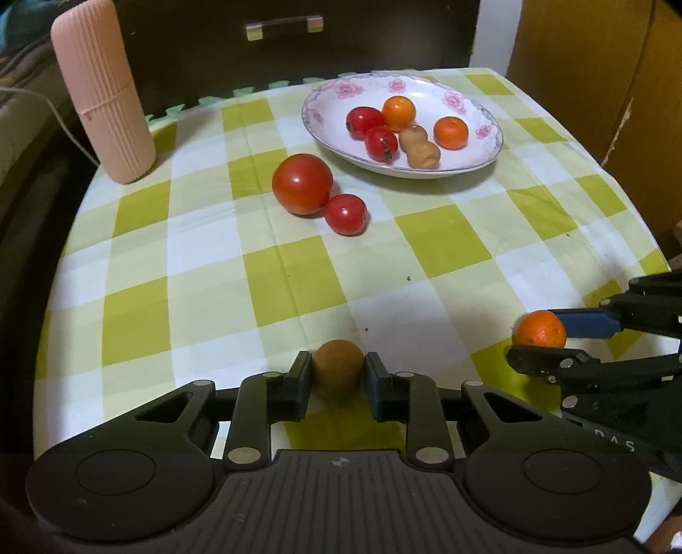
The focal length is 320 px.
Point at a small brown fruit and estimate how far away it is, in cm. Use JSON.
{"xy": [422, 154], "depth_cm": 22.9}
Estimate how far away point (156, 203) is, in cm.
23.7
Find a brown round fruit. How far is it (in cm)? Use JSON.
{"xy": [337, 360], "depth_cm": 14.4}
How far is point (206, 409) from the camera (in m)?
0.084
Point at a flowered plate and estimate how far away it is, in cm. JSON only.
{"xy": [327, 105], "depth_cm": 27.8}
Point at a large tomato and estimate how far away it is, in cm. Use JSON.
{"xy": [301, 181], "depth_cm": 20.0}
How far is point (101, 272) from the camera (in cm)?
19.8
